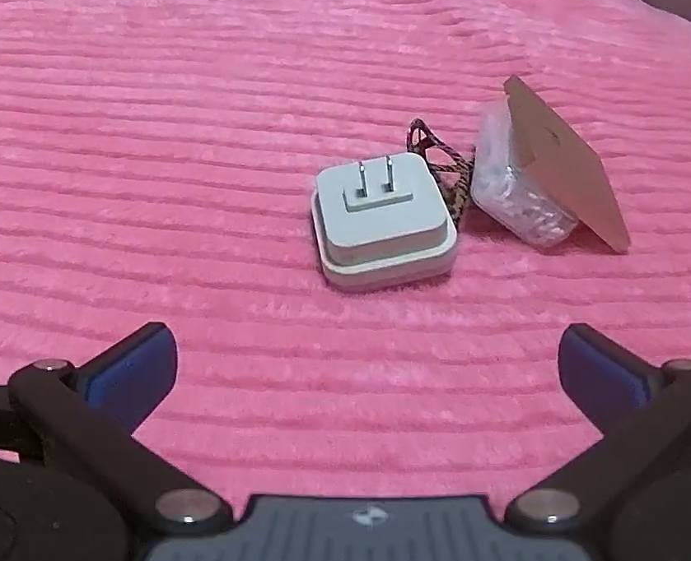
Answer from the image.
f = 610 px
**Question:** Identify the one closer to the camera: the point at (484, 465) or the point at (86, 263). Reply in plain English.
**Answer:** Of the point at (86, 263) and the point at (484, 465), the one nearer the lens is the point at (484, 465).

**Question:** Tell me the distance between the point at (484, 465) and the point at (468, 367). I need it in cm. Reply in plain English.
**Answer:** The estimated distance from the point at (468, 367) to the point at (484, 465) is 4.8 centimetres.

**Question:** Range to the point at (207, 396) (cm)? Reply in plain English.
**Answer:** From the viewpoint of this photo, the point at (207, 396) is 23.7 centimetres away.

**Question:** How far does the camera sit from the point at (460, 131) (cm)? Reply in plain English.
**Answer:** The depth of the point at (460, 131) is 37.9 centimetres.

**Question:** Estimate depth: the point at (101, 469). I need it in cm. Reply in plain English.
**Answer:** The camera sees the point at (101, 469) at a depth of 7.2 centimetres.

